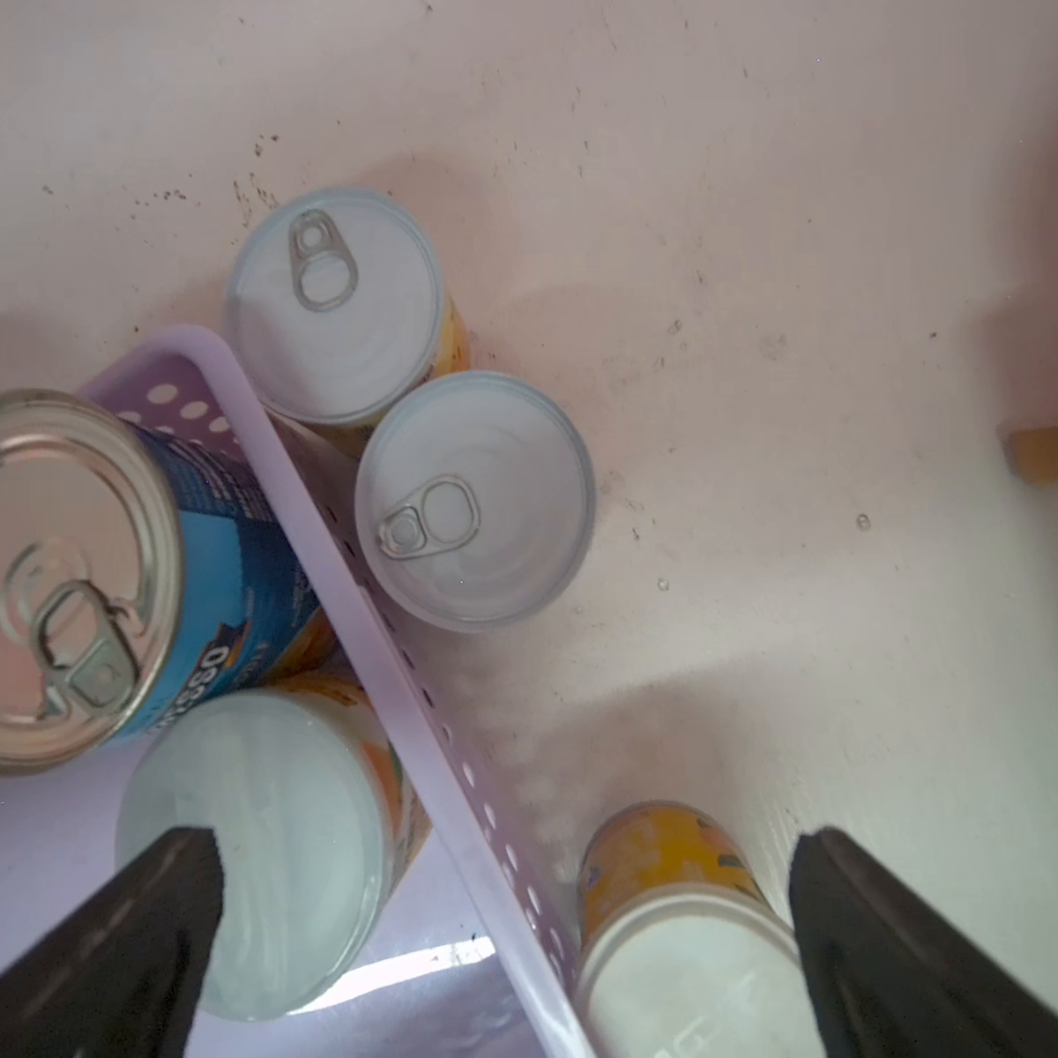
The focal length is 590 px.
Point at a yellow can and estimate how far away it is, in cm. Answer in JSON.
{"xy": [346, 328], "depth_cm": 19.5}
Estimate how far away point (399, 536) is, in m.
0.186
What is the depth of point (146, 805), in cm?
16.1
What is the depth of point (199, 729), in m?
0.160
